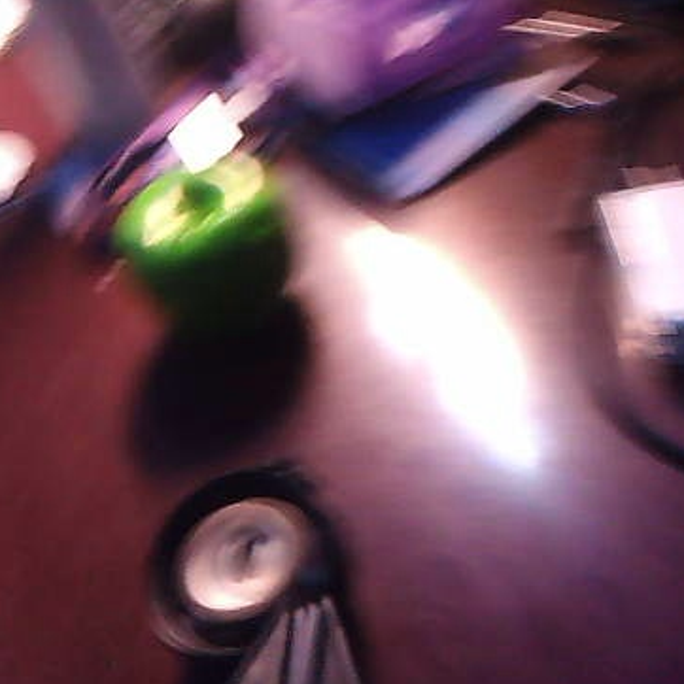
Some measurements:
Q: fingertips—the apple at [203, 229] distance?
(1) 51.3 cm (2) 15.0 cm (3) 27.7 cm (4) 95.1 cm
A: 3
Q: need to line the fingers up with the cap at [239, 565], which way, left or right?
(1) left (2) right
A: 1
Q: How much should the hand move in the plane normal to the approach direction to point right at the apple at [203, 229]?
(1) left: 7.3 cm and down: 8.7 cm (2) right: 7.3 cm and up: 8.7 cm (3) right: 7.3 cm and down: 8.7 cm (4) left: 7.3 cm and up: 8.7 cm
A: 1
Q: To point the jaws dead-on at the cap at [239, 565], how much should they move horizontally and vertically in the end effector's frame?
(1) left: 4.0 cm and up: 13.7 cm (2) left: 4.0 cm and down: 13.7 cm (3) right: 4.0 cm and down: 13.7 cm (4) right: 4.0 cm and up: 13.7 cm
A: 2
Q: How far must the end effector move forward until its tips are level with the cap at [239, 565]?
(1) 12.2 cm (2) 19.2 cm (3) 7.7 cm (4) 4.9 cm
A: 1
